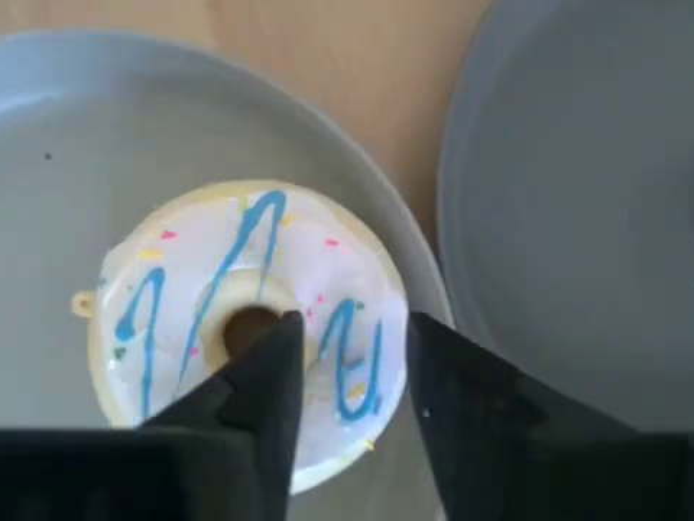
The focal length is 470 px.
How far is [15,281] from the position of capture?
0.430 feet

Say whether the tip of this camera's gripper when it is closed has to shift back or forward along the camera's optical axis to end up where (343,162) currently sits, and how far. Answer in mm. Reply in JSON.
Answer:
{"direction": "forward", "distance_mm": 20}

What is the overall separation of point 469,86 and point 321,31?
4.8 cm

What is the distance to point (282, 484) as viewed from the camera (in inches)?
3.05

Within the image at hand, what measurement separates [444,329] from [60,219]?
4.41 inches

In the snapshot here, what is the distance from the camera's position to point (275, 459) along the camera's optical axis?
7.1 cm

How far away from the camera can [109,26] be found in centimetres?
13.6

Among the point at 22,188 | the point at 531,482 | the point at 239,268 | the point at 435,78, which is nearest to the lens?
the point at 531,482

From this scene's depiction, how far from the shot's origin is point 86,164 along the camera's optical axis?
0.429ft

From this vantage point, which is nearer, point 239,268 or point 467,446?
point 467,446

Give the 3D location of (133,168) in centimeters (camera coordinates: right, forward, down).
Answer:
(-6.2, 13.3, -2.7)

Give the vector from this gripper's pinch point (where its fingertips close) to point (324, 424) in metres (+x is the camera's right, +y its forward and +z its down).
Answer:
(-0.009, -0.002, 0.019)

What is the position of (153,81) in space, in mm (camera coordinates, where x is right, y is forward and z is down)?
(-55, 130, -51)

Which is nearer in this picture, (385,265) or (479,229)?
(385,265)

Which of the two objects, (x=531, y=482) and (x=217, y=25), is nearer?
(x=531, y=482)

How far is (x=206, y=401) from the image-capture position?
64mm

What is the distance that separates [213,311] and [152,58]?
7.4cm

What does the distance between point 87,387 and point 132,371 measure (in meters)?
0.047

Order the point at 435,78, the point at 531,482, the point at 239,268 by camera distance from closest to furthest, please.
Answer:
1. the point at 531,482
2. the point at 239,268
3. the point at 435,78

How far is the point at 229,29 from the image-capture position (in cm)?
14.1

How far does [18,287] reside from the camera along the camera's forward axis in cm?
13.2

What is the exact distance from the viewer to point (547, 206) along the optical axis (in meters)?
0.152

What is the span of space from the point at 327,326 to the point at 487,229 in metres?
0.066

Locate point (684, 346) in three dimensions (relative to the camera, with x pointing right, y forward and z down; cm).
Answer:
(11.0, 15.9, 2.8)

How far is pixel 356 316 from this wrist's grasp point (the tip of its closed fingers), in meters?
0.006

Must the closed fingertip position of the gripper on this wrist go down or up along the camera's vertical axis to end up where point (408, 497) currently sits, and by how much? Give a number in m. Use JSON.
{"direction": "down", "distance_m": 0.052}

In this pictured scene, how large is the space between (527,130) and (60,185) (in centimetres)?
14.1
